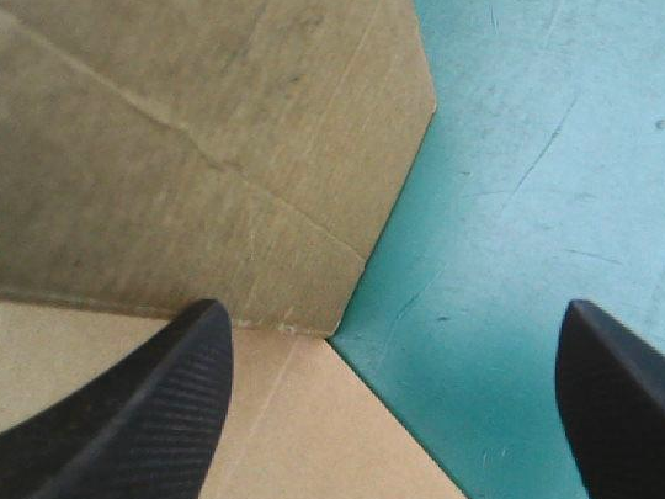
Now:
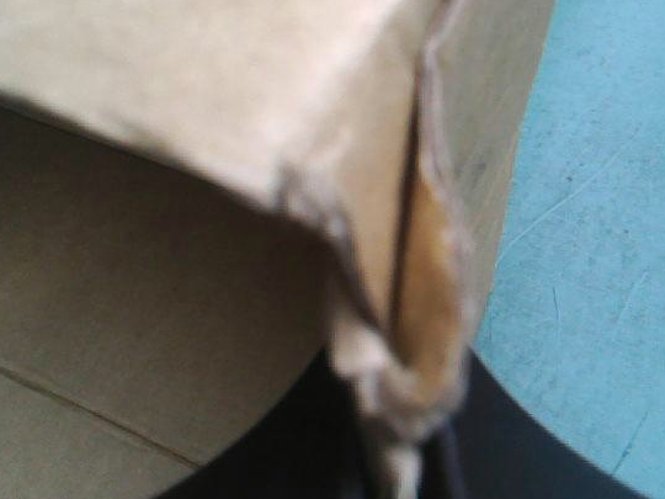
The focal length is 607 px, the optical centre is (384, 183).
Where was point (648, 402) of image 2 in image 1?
[576, 90]
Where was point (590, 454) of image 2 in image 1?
[524, 140]
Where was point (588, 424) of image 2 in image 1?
[522, 117]
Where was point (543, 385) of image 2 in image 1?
[483, 92]
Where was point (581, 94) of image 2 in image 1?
out of view
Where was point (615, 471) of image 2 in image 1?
[545, 150]
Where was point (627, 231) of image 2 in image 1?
out of view
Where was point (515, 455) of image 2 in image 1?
on the gripper
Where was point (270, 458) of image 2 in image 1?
on the gripper
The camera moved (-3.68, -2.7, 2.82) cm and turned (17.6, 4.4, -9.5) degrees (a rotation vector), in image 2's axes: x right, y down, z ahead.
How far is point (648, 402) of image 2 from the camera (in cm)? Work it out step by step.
In image 1: (576, 90)
Lens distortion: small
Corrected for the turn = (576, 90) rotated by (-17.6, -4.4, 9.5) degrees = (524, 306)
Parallax in x = 524 - 648 = -124 px
Pixels from centre = 524 - 384 = 140 px
Depth = (focal length * move right - pixels from centre * move ahead) / parallax = (607 * (-3.68) - 140 * 2.82) / (-124) = (-2233.76 - 394.8) / (-124) = -2628.56 / (-124) = 21.2 cm
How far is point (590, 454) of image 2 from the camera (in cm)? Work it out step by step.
In image 1: (524, 140)
Lens distortion: small
Corrected for the turn = (524, 140) rotated by (-17.6, -4.4, 9.5) degrees = (469, 348)
Parallax in x = 469 - 590 = -121 px
Pixels from centre = 469 - 384 = 85 px
Depth = (focal length * move right - pixels from centre * move ahead) / parallax = (607 * (-3.68) - 85 * 2.82) / (-121) = (-2233.76 - 239.7) / (-121) = -2473.46 / (-121) = 20.4 cm
